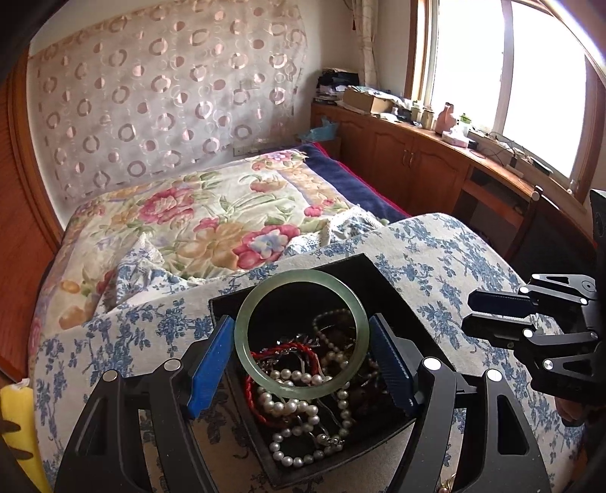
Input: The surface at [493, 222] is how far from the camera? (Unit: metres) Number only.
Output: 1.13
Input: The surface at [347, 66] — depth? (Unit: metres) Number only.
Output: 1.58
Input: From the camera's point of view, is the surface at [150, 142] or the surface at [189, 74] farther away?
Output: surface at [150, 142]
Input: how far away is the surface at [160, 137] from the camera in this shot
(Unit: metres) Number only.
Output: 1.37
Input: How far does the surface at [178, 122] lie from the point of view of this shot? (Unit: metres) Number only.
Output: 1.38
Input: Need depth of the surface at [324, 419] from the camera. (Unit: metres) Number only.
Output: 0.14
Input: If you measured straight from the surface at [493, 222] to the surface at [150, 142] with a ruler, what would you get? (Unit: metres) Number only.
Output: 2.51
